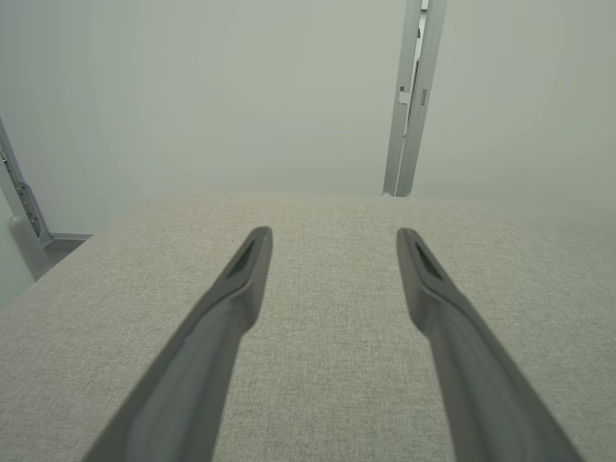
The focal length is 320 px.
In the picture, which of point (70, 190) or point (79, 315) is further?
point (70, 190)

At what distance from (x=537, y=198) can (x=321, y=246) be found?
29.08 inches

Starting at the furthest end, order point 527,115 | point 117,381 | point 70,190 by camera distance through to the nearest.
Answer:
point 70,190 → point 527,115 → point 117,381

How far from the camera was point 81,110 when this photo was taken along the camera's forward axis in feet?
2.520

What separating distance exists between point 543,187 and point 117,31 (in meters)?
1.089

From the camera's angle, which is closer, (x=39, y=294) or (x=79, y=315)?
(x=79, y=315)

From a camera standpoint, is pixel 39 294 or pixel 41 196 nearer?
pixel 39 294

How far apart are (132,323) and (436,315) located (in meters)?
0.272

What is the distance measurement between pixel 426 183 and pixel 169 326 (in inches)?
28.06

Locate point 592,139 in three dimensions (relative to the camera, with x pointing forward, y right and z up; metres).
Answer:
(0.704, 0.696, 0.223)

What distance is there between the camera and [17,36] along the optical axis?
2.261 ft

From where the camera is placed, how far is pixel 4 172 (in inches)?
25.59

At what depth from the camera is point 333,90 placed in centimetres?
70.9

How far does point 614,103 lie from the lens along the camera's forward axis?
659mm

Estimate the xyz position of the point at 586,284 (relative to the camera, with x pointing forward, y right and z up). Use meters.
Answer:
(0.299, 0.284, -0.055)

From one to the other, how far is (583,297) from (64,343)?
46.3 cm

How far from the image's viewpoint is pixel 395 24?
0.632m

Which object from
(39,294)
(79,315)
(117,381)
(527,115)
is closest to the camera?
(117,381)

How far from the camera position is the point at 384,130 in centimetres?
74.6

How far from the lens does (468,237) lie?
37.4 cm

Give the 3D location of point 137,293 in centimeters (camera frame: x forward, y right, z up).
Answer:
(30.3, -16.0, -5.9)

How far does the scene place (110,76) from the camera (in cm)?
72.5

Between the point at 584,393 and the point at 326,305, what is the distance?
0.202 meters
